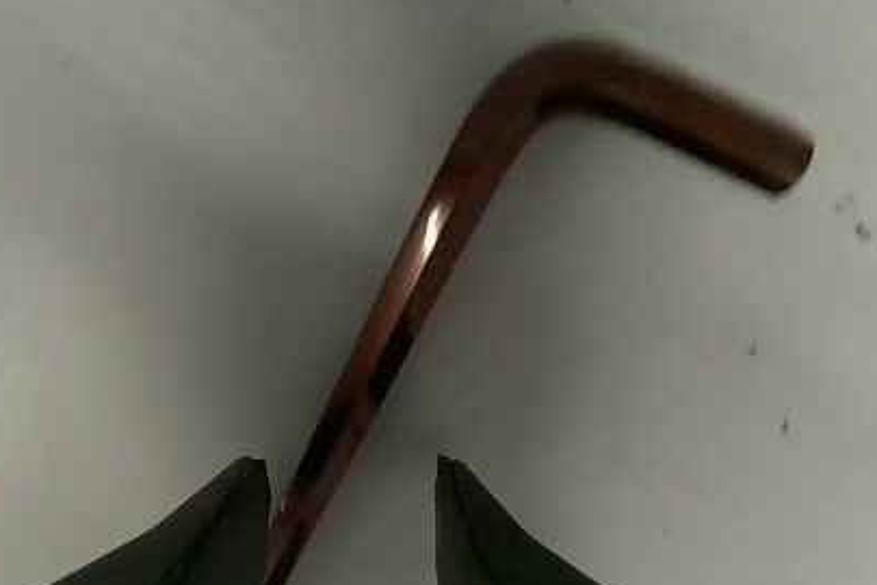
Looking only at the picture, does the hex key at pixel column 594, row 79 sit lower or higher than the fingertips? higher
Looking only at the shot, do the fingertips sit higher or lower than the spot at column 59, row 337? lower
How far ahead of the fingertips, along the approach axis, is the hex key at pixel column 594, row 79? approx. 1.3 centimeters
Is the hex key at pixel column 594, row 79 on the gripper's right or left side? right
